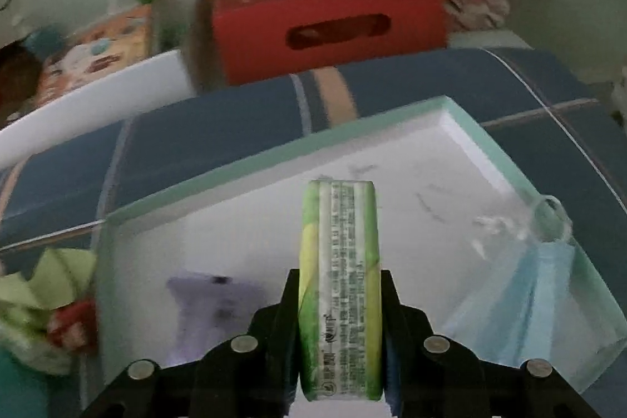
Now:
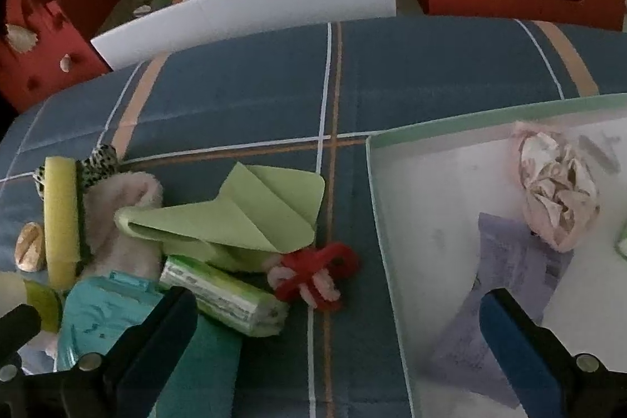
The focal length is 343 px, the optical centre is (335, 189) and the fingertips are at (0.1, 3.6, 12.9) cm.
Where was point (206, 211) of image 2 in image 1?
[6, 281]
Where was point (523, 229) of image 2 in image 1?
[206, 278]
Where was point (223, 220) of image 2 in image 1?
[14, 287]
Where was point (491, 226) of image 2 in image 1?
[170, 282]
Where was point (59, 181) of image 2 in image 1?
out of view
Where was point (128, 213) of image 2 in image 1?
out of view
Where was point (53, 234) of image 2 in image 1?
out of view
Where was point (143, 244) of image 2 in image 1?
out of view
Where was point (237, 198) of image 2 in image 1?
[43, 274]
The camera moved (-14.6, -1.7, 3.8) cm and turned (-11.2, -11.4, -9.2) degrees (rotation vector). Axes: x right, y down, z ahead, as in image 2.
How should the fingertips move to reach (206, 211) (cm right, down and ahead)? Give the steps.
Match in image 1: (6, 281)
Lens distortion: too large to triangulate
Depth by eye ≈ 17.3 cm
Right of the camera ≈ -6.8 cm
Down from the camera ≈ 1.2 cm
From the fingertips = (right, down, depth) − fingertips = (-6.8, 1.2, 17.3) − (0.1, 3.6, 12.9) = (-6.9, -2.4, 4.4) cm
Is that point where the fingertips would close? no
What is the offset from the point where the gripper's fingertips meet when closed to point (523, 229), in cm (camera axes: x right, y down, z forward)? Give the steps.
Match in image 1: (206, 278)
Lens distortion: too large to triangulate
Depth by eye ≈ 16.8 cm
Right of the camera ≈ 10.4 cm
Down from the camera ≈ 2.2 cm
From the fingertips = (right, down, depth) − fingertips = (10.4, 2.2, 16.8) − (0.1, 3.6, 12.9) = (10.3, -1.4, 3.9) cm
Is that point where the fingertips would close? no
